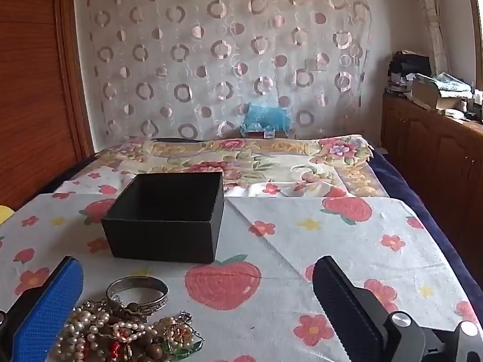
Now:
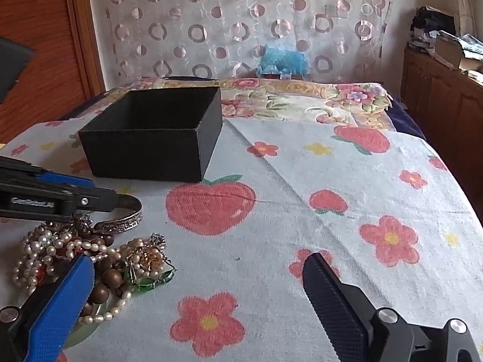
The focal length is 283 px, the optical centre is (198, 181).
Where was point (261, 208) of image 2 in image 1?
[266, 284]
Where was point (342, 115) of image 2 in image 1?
[325, 171]
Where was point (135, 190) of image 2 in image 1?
[155, 270]
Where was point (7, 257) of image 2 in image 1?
hidden
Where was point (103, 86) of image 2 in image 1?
[91, 144]
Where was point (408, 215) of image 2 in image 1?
[388, 276]
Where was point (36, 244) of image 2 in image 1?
[79, 324]
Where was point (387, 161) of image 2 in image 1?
[370, 228]
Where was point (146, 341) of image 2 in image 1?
out of view
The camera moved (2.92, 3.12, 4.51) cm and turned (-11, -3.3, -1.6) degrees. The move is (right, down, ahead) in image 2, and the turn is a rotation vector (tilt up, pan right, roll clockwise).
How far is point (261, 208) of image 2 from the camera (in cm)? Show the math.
In image 1: (266, 284)
Lens distortion: too large to triangulate
Depth by eye ~ 23.2 cm
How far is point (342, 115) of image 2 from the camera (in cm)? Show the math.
In image 1: (325, 171)
Lens distortion: too large to triangulate
Depth by eye ~ 102.9 cm
